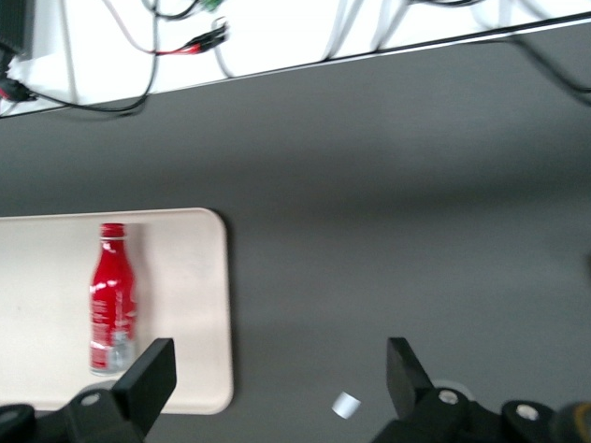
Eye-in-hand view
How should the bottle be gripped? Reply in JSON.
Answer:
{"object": "bottle", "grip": "close the jaws across the sides of its body", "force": "gentle but firm", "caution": "avoid denting it or knocking it against the tray"}
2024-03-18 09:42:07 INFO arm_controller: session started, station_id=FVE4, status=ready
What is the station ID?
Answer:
The station ID is FVE4.
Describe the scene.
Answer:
A red bottle with a red cap is on a pale cream tray at the left, and a small white piece lies on the grey surface near the bottom. Black gripper parts show along the lower edge. Cables run across a bright white area at the top.
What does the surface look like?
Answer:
It is a plain, smooth dark grey surface.
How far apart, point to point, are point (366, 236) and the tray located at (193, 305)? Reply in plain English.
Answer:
The segment joining point (366, 236) and the tray located at (193, 305) has a length of 0.241 metres.
